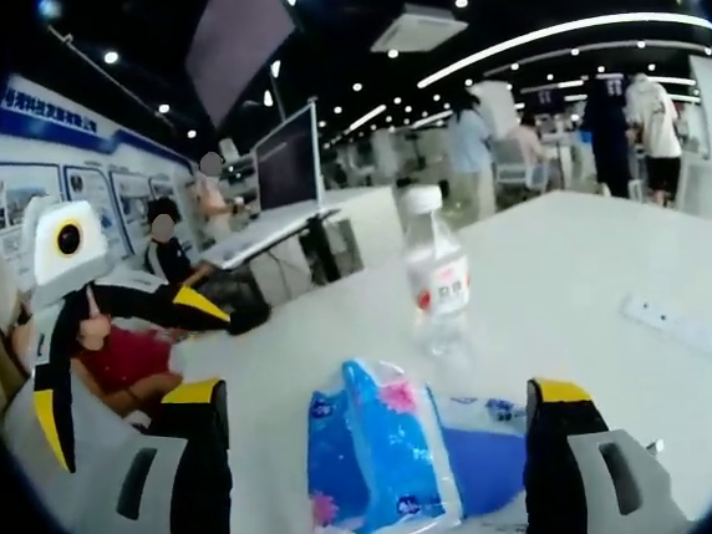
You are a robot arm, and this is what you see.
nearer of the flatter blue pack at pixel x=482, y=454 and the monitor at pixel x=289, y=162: flatter blue pack
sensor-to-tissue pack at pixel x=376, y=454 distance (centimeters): 12.9
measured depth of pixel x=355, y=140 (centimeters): 418.9
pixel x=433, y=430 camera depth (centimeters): 15.7
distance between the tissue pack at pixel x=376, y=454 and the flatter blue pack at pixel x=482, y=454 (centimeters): 8.0
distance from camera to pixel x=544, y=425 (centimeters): 5.9
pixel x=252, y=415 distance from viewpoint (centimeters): 25.1
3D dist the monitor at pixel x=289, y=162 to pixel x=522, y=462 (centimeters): 67.2
